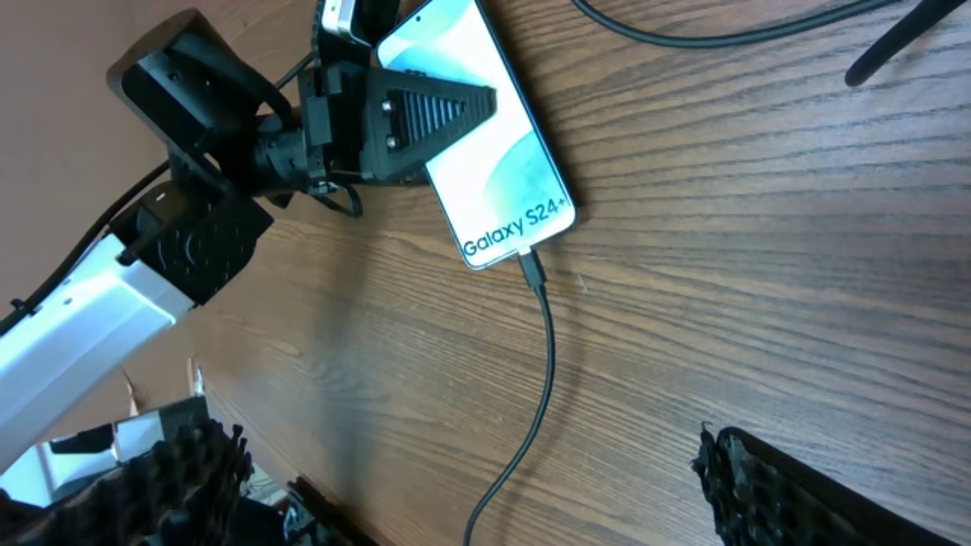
Please state the horizontal and vertical adjustment that aligns the gripper's axis with the phone at pixel (496, 179). In millimetres, please.
Answer:
Go 8 millimeters to the right and 1 millimeter up.
how far forward along the gripper's pointing direction is the phone at pixel (496, 179) relative to the finger tips
In millimetres, please.
Answer:
208 millimeters along the approach axis.
